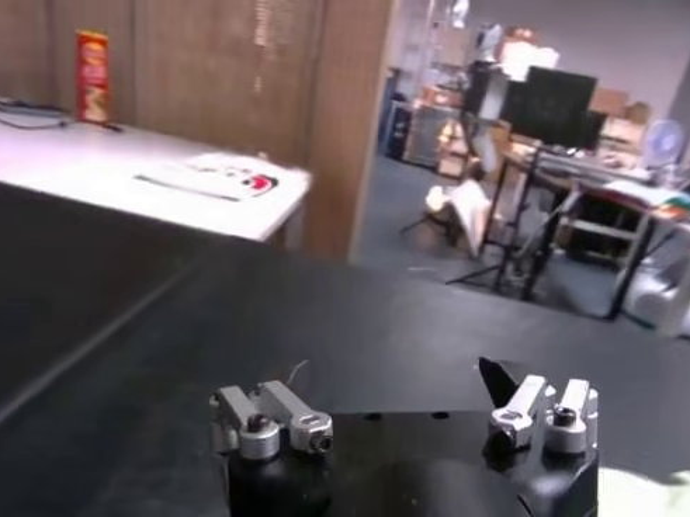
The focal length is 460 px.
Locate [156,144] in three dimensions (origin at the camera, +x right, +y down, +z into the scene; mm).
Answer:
(-433, -264, 1098)

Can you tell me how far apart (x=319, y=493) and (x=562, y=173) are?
2660 millimetres

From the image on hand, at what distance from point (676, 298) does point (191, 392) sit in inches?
73.99

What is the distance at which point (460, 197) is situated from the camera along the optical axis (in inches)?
127.49

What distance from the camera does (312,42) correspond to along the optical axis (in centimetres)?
134.1

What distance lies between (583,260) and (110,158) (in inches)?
144.00

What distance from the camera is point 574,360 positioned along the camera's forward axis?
0.510 m

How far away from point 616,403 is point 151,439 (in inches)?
16.70

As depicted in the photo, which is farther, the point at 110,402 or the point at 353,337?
the point at 353,337

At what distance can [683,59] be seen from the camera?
19.693 ft

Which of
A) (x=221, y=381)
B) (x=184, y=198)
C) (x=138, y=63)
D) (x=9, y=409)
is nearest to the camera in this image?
(x=9, y=409)

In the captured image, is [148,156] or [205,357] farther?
[148,156]

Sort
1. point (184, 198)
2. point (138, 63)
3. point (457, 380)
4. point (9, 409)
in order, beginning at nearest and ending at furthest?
point (9, 409), point (457, 380), point (184, 198), point (138, 63)

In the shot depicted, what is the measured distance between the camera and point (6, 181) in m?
0.714

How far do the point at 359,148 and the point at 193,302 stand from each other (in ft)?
2.193

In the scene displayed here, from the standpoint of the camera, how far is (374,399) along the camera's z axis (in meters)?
0.390

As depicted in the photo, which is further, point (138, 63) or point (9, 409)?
point (138, 63)

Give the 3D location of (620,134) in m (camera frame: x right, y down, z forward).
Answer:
(3.831, -1.727, 6.118)

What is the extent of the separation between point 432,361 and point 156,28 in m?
1.232

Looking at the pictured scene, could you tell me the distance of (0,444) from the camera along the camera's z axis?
29.1 centimetres

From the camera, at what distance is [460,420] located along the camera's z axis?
0.172 metres

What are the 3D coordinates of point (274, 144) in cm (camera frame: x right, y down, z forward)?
(-21.3, -35.2, 144.3)

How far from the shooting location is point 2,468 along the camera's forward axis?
27.6 cm
